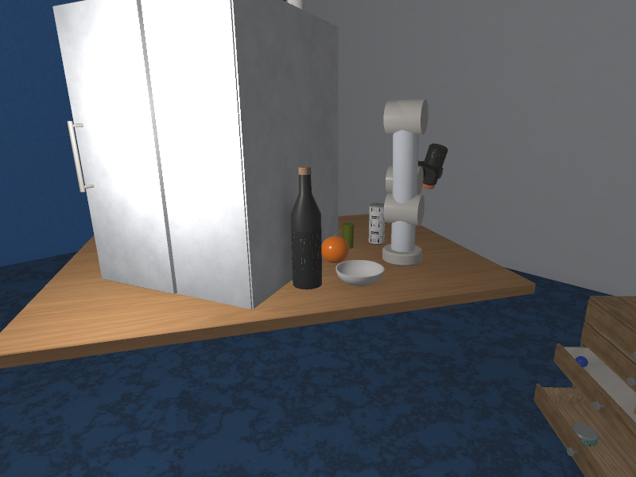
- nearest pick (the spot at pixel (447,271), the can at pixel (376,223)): the spot at pixel (447,271)
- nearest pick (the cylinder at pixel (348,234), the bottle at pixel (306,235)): the bottle
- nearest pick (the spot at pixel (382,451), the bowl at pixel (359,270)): the bowl at pixel (359,270)
